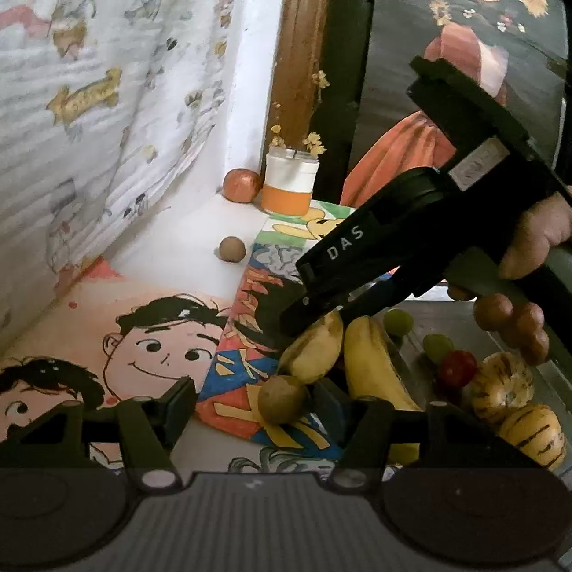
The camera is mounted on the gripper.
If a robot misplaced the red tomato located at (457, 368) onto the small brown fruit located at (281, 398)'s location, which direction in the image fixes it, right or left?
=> Right
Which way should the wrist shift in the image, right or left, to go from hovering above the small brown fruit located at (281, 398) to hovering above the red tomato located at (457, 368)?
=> Right
